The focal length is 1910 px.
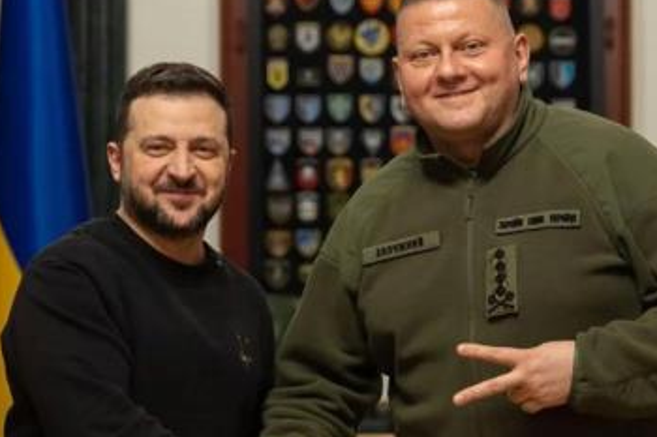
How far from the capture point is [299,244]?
17.1 ft

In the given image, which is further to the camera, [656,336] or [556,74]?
[556,74]

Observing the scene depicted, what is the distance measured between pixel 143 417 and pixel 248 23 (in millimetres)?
2784

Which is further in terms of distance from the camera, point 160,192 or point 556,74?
point 556,74

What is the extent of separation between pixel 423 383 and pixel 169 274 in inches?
14.9

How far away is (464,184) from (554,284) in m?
0.20

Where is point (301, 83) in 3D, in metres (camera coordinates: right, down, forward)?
(-0.07, -0.37, 5.22)

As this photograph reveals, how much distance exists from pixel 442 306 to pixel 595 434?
0.26 m

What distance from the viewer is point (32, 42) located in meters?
4.85

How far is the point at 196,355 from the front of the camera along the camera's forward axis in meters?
2.55

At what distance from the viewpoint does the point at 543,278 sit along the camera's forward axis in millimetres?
2457

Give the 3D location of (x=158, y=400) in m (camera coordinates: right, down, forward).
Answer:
(-0.23, 0.24, 2.53)

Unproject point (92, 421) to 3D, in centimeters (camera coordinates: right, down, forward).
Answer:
(-30, 26, 244)

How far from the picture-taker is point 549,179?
2.50 metres

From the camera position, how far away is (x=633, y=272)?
247 cm

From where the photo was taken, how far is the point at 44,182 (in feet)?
15.8

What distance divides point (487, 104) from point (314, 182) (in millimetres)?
2728

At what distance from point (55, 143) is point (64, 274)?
2.35 meters

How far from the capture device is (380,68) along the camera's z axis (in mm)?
5219

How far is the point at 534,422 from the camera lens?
2468 millimetres

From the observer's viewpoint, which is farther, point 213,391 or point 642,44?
point 642,44
